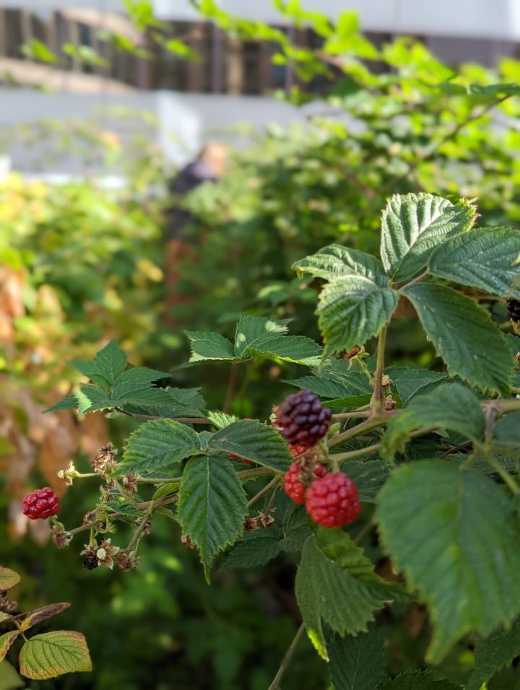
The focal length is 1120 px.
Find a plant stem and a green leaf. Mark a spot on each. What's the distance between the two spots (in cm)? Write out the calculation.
Plant stem: at (379, 374), depth ≈ 40.6 cm
Green leaf: at (337, 587), depth ≈ 39.4 cm
Gap across the image ≈ 7.7 cm
Depth gap = 40.6 − 39.4 = 1.2 cm
Total distance = √(gap across the image² + depth gap²) = √(7.7² + 1.2²) = 7.8 cm
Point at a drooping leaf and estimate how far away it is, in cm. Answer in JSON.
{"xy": [211, 506], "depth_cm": 40.7}
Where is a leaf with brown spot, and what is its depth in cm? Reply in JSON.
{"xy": [42, 614], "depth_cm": 46.3}
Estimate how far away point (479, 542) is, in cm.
34.2
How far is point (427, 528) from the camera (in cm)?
34.0
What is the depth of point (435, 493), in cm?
34.8
